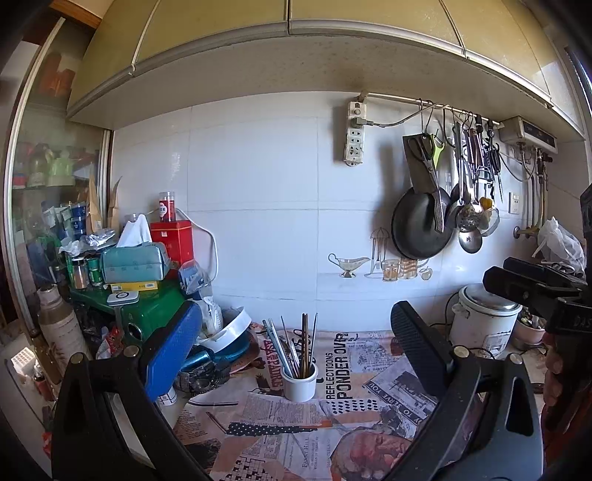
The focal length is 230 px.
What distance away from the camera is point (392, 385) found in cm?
50.5

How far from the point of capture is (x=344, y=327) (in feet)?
2.429

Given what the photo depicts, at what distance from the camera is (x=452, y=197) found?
579 millimetres

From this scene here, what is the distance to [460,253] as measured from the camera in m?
0.666

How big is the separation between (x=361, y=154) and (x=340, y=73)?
0.250 m

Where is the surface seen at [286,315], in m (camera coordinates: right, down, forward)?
(-0.036, 0.264, 0.750)

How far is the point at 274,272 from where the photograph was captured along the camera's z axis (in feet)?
2.386

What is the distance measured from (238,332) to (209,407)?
23.6cm

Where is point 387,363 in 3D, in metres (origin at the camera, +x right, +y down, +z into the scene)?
(0.289, 0.399, 0.606)

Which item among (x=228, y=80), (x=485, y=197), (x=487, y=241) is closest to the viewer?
(x=228, y=80)

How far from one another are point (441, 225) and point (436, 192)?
9.4cm

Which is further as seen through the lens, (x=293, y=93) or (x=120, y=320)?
(x=293, y=93)

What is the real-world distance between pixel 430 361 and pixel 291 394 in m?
0.531

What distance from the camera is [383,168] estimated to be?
64.4cm

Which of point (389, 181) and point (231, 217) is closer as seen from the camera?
point (389, 181)

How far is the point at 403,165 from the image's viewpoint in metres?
0.637

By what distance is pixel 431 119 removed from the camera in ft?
1.951

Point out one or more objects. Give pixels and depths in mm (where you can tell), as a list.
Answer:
- newspaper-covered counter (281, 440)
- green bin (155, 315): 477 mm
- rice cooker (484, 318): 471 mm
- white cup (298, 383): 454 mm
- black pan (418, 229): 593 mm
- wall rail (437, 105): 511 mm
